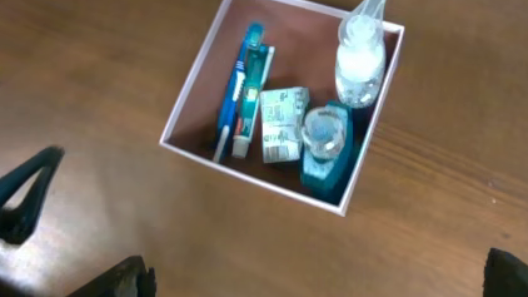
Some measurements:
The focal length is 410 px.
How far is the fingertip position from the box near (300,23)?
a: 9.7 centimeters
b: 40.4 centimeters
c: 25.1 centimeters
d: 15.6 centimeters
b
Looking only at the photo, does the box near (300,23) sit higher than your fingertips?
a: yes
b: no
a
